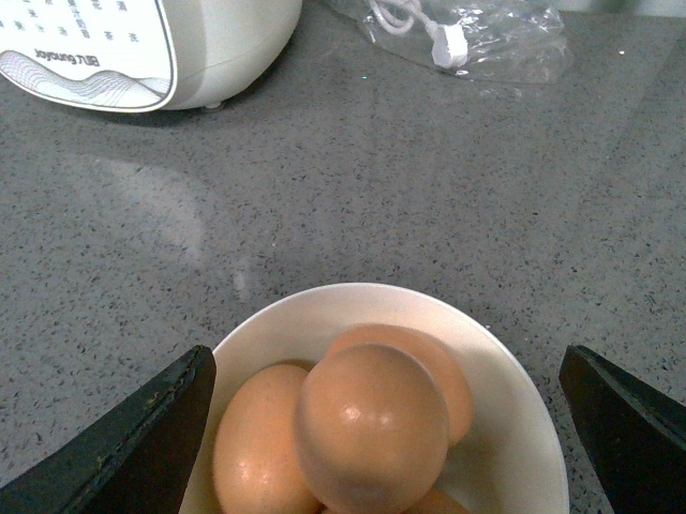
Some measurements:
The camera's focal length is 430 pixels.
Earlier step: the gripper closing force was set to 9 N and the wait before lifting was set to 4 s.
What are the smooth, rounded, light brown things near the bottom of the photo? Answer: Eggs
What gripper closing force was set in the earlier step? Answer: The gripper closing force was set to 9 N.
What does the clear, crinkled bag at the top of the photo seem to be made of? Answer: It seems to be made of thin, see-through plastic.
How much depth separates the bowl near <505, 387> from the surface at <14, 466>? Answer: 2.6 cm.
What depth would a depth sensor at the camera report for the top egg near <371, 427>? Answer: 9.3 cm.
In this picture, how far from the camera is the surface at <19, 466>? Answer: 16.7 cm.
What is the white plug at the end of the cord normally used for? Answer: It is normally used to connect an appliance to electrical power.
